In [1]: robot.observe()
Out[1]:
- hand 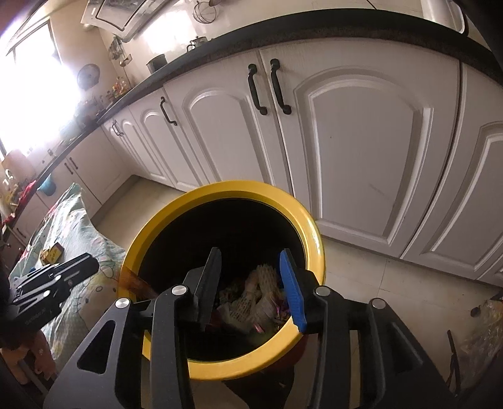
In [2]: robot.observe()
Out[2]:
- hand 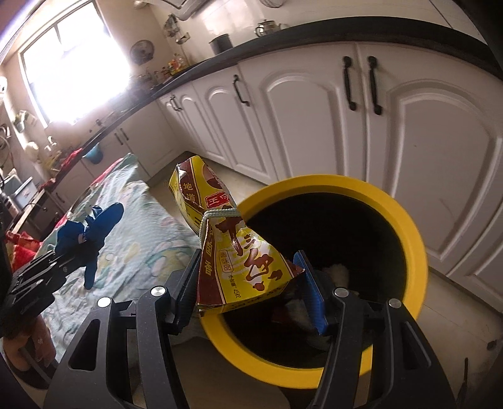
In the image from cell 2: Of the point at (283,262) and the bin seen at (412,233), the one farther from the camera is the bin seen at (412,233).
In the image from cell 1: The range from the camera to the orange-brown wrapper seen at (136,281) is 22.8 cm.
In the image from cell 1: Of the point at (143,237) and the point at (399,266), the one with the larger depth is the point at (399,266).
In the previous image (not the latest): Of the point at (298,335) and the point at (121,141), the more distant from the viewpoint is the point at (121,141).
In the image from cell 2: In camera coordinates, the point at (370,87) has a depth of 27.3 cm.
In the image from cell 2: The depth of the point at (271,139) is 68.5 cm.
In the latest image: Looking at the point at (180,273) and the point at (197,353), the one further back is the point at (197,353).
